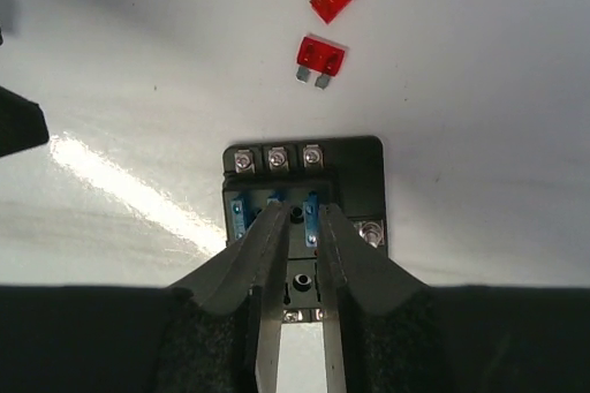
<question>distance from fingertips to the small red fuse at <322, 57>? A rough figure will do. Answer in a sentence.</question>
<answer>The fingertips are 0.08 m from the small red fuse at <322, 57>.</answer>
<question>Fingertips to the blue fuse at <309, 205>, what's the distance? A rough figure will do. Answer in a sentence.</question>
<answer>I'd put it at 0.04 m.</answer>
